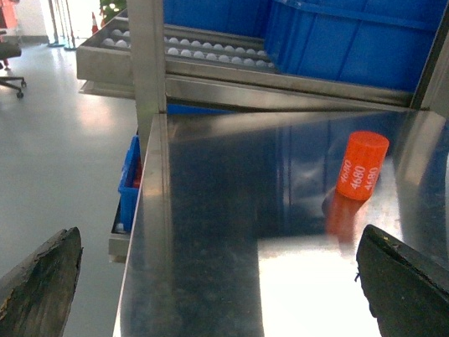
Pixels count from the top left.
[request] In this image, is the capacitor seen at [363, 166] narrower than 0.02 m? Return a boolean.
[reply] false
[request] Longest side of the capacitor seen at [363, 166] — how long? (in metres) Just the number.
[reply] 0.093
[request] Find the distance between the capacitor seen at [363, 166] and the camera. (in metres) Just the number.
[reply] 0.429
